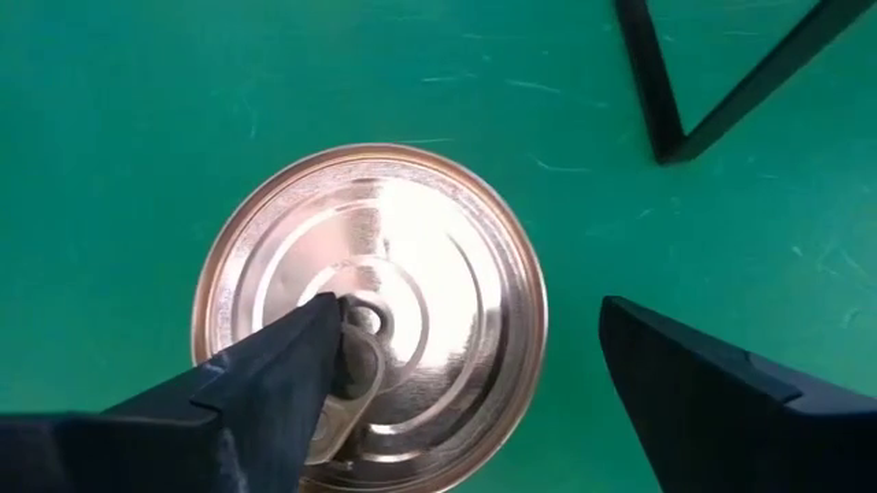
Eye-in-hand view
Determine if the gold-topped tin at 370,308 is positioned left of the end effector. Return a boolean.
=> True
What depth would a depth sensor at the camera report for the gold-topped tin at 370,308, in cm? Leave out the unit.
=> 10.8
